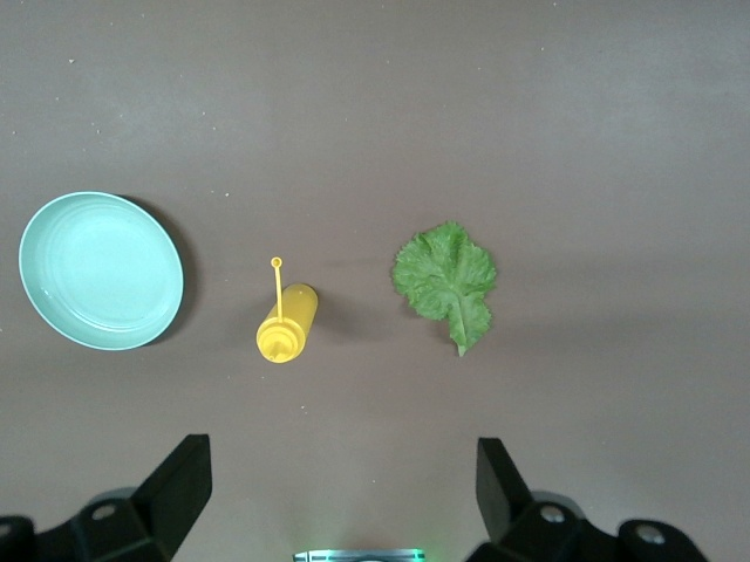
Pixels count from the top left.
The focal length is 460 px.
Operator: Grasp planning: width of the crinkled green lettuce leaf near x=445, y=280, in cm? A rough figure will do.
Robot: 14 cm
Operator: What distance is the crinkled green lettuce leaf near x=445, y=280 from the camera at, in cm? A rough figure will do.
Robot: 56 cm
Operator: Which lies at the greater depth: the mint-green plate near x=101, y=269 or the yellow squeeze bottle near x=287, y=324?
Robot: The mint-green plate
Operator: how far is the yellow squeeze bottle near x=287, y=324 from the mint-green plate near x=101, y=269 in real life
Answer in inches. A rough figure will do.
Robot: 12 in
